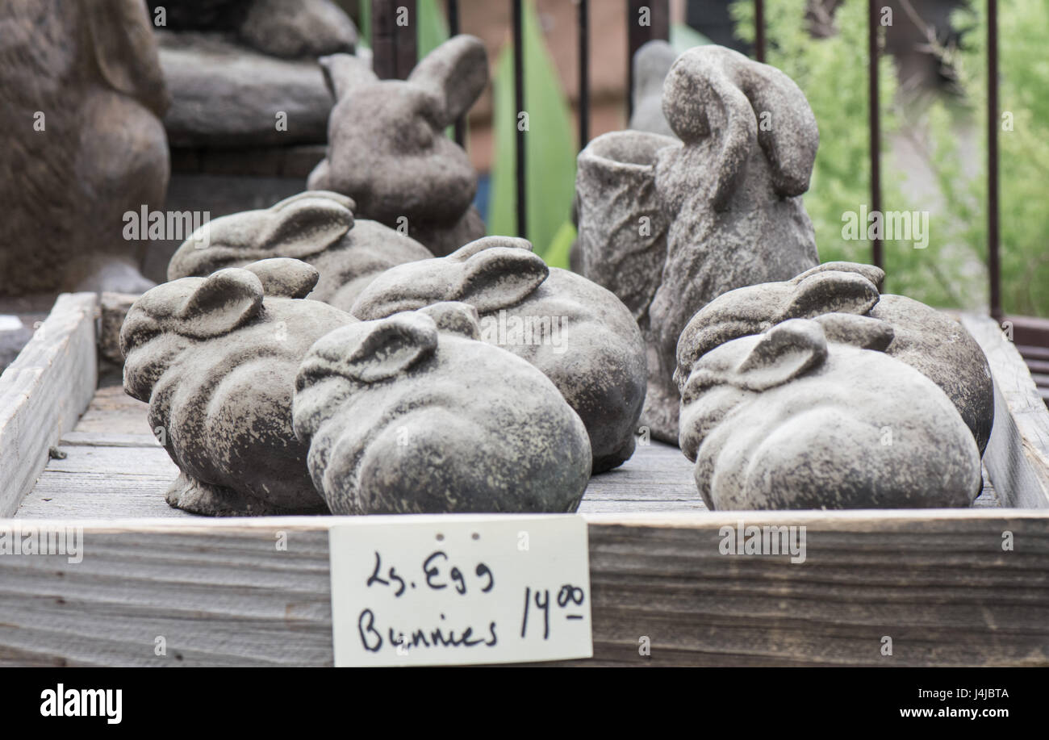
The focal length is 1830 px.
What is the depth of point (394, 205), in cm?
141.5
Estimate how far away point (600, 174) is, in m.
1.277
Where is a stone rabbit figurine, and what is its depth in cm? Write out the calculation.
Pixel: (702, 199)
Endpoints: (645, 420), (755, 64)
Size in the image = sqrt((755 - 645)^2 + (420 - 64)^2) = 373 px
True size: about 24.0 cm
Distance = focal length * true size / size in the image = 1830 * 24.0 / 373 = 117.7 cm
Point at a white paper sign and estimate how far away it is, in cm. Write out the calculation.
Pixel: (461, 590)
Endpoints: (332, 592), (588, 586)
Size in the image = sqrt((588 - 332)^2 + (592 - 586)^2) = 256 px
True size: about 12.3 cm
Distance = focal length * true size / size in the image = 1830 * 12.3 / 256 = 87.9 cm
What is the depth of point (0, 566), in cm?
89.9
